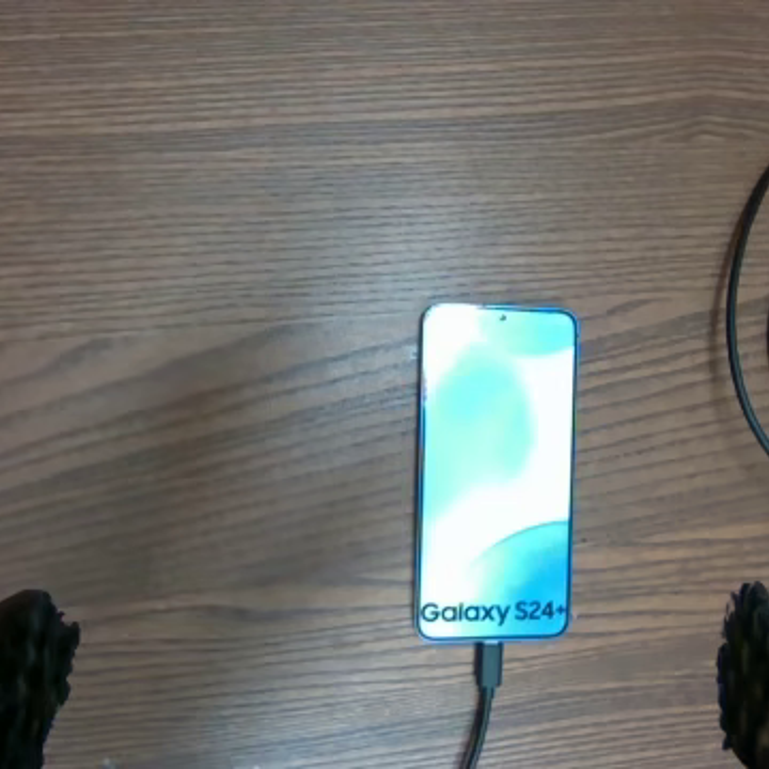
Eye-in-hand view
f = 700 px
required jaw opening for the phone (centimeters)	7.3
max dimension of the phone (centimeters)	15.7
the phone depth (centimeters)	32.9
